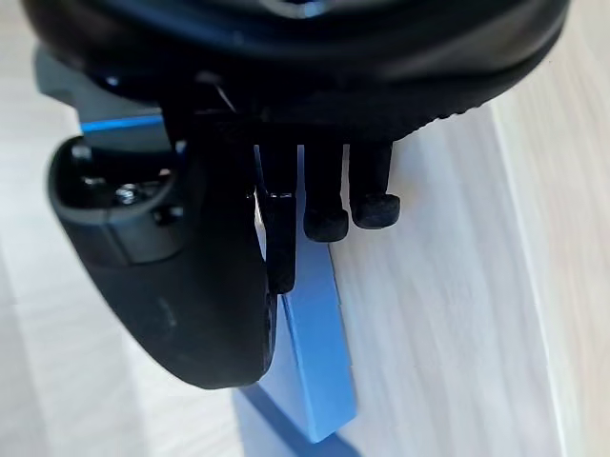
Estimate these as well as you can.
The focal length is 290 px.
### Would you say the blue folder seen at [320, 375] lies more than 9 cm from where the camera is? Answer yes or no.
Yes.

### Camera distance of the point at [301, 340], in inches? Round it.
Approximately 6 in.

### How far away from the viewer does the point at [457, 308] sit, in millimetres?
Approximately 121 mm.

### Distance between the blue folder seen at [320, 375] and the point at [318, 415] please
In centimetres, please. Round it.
Approximately 2 cm.

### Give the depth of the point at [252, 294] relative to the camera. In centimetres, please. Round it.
Approximately 8 cm.

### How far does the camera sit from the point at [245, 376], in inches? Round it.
Approximately 3 in.

